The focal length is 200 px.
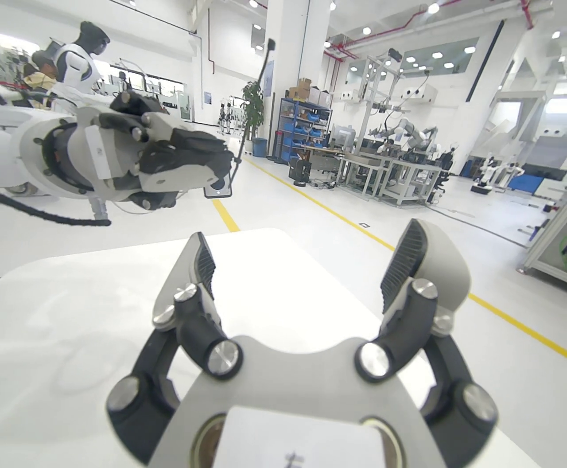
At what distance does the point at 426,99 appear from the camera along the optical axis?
5.29 metres

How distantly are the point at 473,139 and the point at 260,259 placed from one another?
6.85 m

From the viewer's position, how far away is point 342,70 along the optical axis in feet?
19.67

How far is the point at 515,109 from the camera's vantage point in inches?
191.53

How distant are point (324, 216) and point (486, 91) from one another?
553.1 centimetres

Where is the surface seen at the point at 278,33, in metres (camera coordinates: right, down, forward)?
(-0.434, -3.654, 3.890)

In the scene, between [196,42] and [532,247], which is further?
[196,42]

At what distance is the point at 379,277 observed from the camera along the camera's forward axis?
1.69 m

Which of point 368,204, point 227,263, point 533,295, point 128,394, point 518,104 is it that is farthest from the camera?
point 518,104

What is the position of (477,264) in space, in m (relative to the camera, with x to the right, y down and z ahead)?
(1.935, 0.501, 2.159)

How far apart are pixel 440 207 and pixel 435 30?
4520 millimetres

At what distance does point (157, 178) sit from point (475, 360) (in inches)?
68.00

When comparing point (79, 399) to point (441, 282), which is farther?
point (79, 399)

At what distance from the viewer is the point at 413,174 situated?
3633mm

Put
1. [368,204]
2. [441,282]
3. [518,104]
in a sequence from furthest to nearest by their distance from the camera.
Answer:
[518,104] → [368,204] → [441,282]

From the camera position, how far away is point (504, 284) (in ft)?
6.26

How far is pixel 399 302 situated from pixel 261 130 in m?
5.72

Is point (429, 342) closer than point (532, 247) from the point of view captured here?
Yes

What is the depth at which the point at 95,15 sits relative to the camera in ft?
14.61

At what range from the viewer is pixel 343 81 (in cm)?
601.0

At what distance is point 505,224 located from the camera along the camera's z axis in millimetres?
3587

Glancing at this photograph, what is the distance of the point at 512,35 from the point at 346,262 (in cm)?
654.3

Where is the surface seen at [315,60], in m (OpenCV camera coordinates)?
(0.321, -3.437, 4.286)
